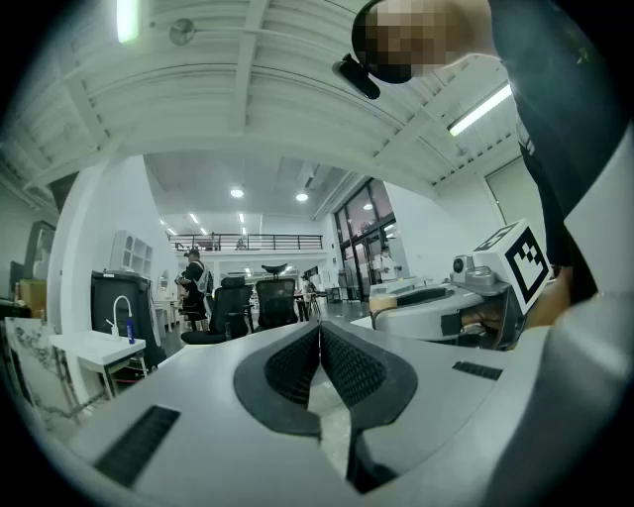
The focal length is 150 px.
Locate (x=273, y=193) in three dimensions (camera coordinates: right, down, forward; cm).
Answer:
(-207.1, -270.6, 664.4)

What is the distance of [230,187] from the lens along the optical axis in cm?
572.2

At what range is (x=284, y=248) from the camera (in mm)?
6975

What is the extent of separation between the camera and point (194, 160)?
13.149 feet

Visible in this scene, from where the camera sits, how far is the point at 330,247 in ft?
23.745

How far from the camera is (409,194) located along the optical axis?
11.157ft

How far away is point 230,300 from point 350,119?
255.9 centimetres

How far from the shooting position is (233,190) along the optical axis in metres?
5.176

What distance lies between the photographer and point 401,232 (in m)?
3.737

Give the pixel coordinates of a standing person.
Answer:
(192,283)

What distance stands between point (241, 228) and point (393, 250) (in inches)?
284.75

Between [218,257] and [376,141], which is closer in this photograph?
[376,141]

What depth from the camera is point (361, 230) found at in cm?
567.0

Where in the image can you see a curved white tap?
(115, 330)

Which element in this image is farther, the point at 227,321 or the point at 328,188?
the point at 328,188

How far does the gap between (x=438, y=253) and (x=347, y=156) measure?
2913mm

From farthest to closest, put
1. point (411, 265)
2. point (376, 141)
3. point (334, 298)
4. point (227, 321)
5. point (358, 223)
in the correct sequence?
point (334, 298) > point (358, 223) > point (411, 265) > point (376, 141) > point (227, 321)

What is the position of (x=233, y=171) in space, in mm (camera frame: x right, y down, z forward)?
(-3307, -3098, 4990)

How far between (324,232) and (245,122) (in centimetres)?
664.5
